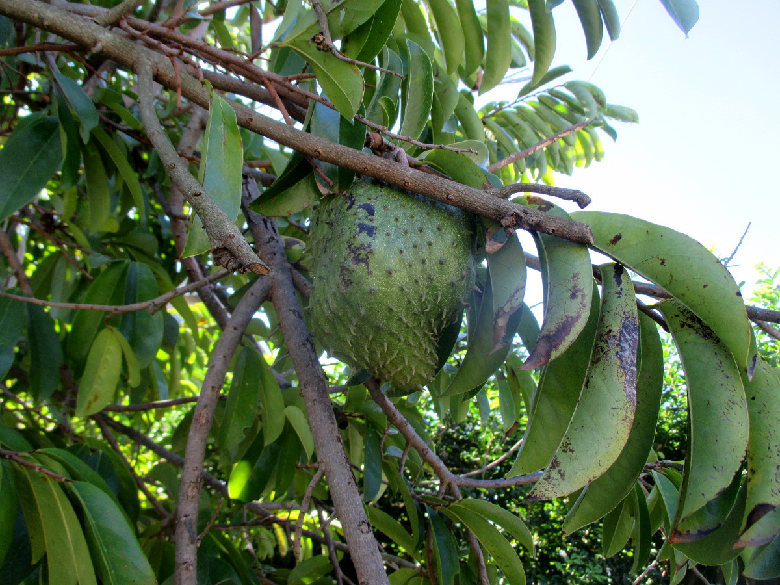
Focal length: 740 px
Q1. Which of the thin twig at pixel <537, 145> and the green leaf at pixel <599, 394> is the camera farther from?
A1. The thin twig

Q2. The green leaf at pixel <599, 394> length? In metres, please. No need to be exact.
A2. 0.16m

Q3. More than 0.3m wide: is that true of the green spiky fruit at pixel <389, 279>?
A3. No

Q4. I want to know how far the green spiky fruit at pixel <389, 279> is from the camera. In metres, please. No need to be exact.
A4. 0.64m

